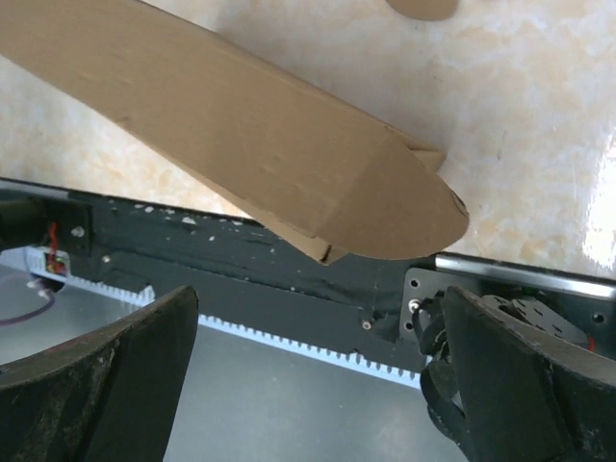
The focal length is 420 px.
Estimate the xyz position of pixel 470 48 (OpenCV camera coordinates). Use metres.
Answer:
(0.127, -0.143, 0.318)

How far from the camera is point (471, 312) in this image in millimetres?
116

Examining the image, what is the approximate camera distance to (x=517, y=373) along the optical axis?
0.287ft

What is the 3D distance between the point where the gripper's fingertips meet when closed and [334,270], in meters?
0.255

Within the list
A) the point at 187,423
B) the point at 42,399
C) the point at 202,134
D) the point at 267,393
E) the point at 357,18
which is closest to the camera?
the point at 42,399

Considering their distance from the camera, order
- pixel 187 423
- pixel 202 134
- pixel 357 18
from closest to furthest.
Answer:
pixel 202 134, pixel 357 18, pixel 187 423

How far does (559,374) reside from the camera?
71 mm

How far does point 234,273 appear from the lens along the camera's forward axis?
458 millimetres

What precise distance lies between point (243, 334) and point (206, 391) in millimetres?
103

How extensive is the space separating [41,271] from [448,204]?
62.7 centimetres

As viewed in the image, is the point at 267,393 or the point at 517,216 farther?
the point at 267,393

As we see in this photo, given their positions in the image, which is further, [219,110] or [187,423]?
[187,423]

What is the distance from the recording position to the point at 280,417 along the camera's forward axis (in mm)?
462

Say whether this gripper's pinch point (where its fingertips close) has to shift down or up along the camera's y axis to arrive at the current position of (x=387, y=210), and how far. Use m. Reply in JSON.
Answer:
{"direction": "up", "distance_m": 0.030}

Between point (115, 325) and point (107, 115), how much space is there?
136 millimetres

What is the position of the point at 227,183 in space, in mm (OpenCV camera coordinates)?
(-34, -21, 182)

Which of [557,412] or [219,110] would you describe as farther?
[219,110]

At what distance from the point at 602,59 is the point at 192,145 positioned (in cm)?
28.7

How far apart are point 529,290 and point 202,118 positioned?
0.272m

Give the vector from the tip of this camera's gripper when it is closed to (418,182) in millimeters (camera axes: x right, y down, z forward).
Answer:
(43, -43, 30)

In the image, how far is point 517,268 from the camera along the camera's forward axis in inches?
12.96

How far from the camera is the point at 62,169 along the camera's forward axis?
0.564m

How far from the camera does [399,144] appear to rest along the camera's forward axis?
7.02 inches

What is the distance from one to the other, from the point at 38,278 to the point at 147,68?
54.0 centimetres

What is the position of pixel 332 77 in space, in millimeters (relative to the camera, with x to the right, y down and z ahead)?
(23, -138, 373)

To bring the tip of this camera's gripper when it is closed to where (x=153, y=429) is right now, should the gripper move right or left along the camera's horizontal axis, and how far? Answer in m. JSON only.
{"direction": "left", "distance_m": 0.045}

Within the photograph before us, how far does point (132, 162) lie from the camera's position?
50.3 cm
